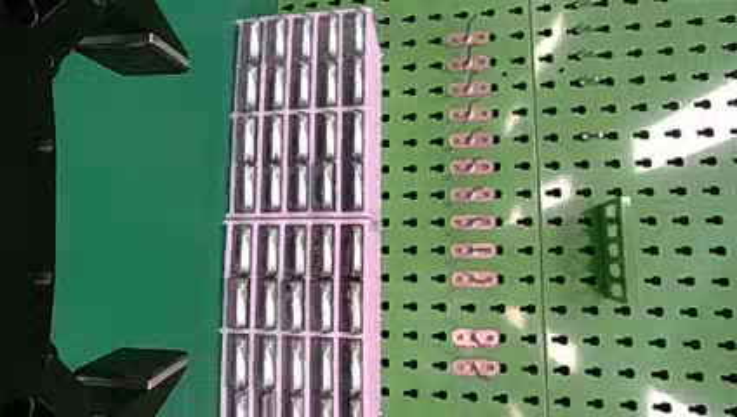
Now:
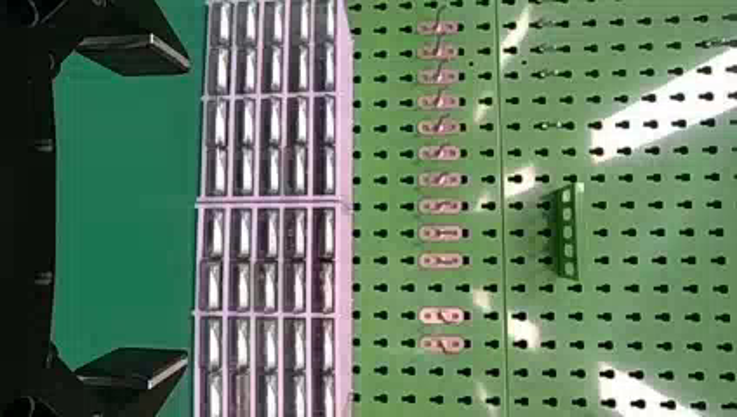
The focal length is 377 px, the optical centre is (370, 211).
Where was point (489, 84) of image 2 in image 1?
[524, 94]
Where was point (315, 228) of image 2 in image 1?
[343, 245]
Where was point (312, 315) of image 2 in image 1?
[339, 335]
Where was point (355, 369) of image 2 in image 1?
[384, 391]
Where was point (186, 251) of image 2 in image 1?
[214, 266]
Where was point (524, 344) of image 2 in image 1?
[565, 371]
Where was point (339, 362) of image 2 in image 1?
[367, 384]
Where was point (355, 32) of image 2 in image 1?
[384, 45]
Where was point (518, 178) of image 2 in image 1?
[557, 191]
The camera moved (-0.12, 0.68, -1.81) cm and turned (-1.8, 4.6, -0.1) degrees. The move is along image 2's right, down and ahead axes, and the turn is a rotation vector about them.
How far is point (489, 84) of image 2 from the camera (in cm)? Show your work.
Same point in image 1: (524, 94)
Lens distortion: small
Corrected for the turn = (524, 94) rotated by (1.8, -4.6, 0.1) degrees = (491, 85)
Shift in x = 491 - 489 = 2 px, too small to triangulate
Depth by eye ≈ 71.0 cm
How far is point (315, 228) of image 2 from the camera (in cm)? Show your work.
Same point in image 1: (343, 245)
Lens distortion: small
Corrected for the turn = (343, 245) rotated by (1.8, -4.6, 0.1) degrees = (312, 233)
Shift in y = 233 - 228 = 5 px, too small to triangulate
Depth by eye ≈ 55.9 cm
